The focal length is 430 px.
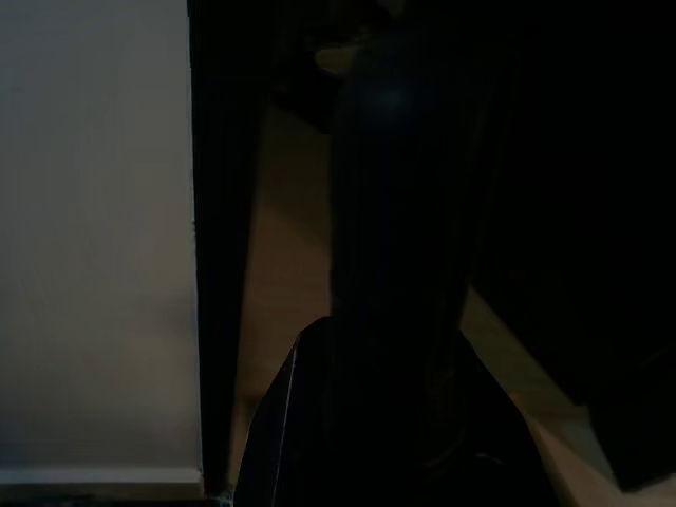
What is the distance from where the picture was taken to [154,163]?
232 millimetres

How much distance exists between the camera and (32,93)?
0.201 m

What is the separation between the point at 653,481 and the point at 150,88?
1.103 m

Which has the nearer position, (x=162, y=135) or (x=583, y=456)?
(x=162, y=135)

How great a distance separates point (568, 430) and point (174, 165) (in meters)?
0.994

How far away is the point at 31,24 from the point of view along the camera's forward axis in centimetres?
18.0

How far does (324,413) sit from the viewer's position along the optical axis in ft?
0.218

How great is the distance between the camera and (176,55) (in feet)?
0.631

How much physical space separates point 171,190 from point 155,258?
0.058 metres

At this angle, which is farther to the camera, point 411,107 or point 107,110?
point 107,110

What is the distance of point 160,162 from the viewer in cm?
23.2

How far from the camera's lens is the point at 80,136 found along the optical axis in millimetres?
217

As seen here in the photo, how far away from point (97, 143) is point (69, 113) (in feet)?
0.060

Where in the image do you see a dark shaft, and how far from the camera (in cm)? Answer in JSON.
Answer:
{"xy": [395, 211], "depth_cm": 4.8}

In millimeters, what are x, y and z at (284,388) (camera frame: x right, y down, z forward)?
(-9, 24, 72)

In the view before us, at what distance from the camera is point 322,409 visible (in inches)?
2.63

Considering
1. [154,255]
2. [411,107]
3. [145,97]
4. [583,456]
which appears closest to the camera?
[411,107]

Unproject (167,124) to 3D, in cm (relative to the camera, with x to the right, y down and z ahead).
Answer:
(-8.7, -6.3, 21.7)
